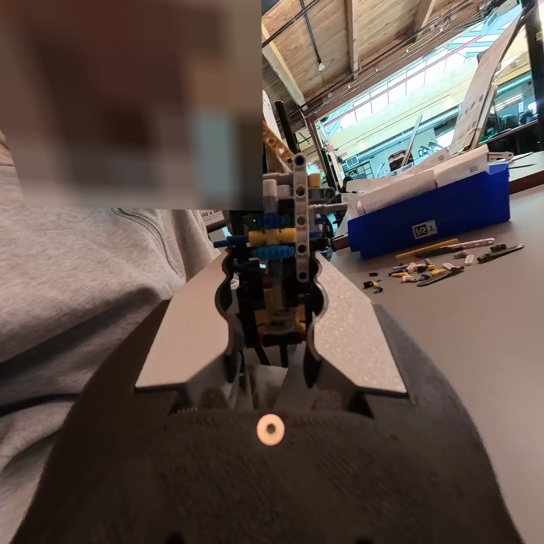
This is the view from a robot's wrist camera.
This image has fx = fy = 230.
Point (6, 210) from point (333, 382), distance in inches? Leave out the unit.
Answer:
10.4
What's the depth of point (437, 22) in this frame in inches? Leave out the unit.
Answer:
169.9
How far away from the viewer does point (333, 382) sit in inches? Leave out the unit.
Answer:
2.7
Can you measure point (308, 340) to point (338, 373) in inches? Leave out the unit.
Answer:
0.6
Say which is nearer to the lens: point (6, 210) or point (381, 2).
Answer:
point (6, 210)
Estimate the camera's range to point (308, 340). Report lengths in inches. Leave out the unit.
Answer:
3.0
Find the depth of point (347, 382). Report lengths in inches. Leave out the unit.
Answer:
2.5
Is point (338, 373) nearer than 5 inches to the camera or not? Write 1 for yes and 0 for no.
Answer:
1
